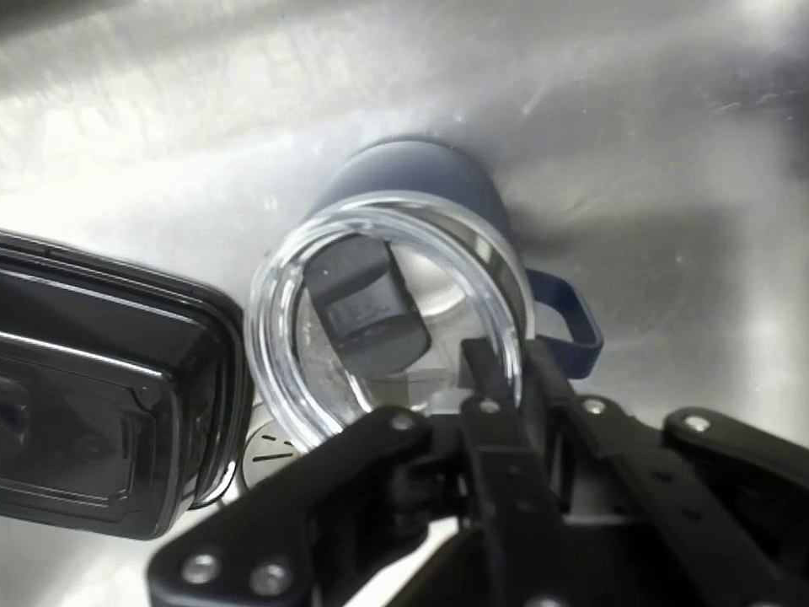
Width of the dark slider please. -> around 3.0 cm
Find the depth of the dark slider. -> around 19.3 cm
